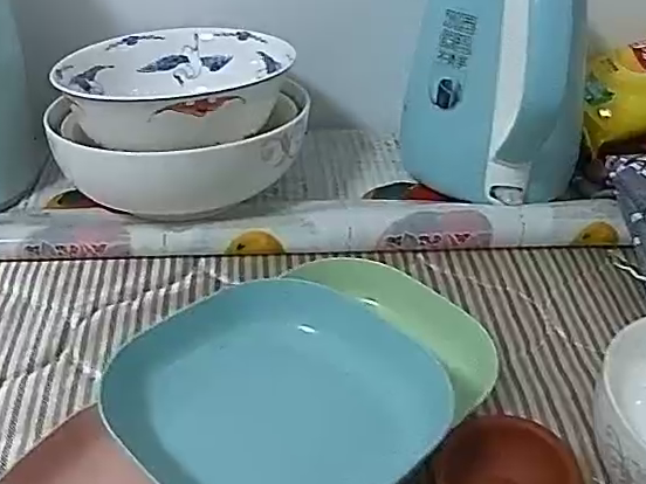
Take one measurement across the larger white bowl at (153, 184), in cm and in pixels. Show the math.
True size ≈ 16.5 cm
Edge pixels: (58, 163), (301, 144)
Size in pixels = √((301 − 58)² + (163 − 144)²) = 244 px
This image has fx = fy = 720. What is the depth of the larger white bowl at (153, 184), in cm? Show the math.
Distance = focal length × true size ÷ size in pixels = 720 × 16.5 ÷ 244 = 48.7 cm
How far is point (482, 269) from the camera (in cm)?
48.9
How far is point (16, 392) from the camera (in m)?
0.377
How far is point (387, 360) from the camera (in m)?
0.347
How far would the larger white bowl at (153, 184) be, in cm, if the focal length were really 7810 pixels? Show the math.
Distance = focal length × true size ÷ size in pixels = 7810 × 16.5 ÷ 244 = 528.1 cm
